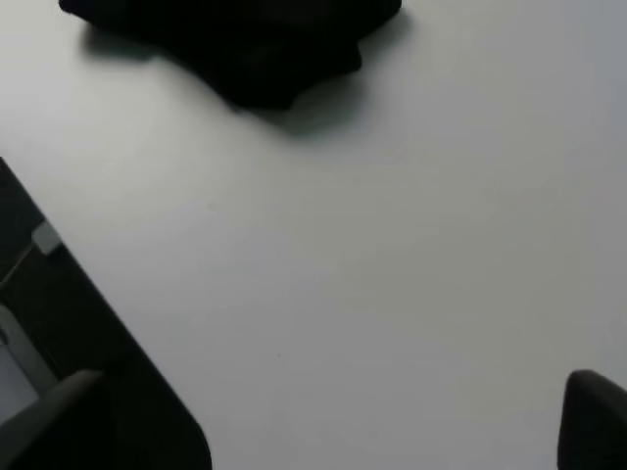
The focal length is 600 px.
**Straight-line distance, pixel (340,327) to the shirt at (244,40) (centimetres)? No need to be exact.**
23

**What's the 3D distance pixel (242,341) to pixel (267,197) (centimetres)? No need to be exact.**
11

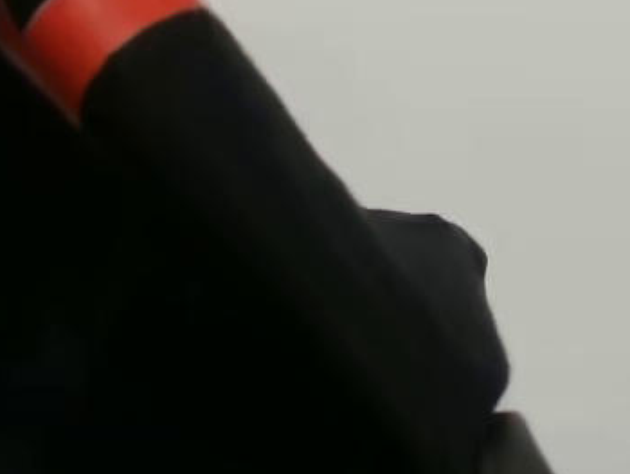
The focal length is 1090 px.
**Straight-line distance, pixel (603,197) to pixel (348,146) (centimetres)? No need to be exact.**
12

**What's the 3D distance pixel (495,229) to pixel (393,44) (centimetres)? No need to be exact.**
9

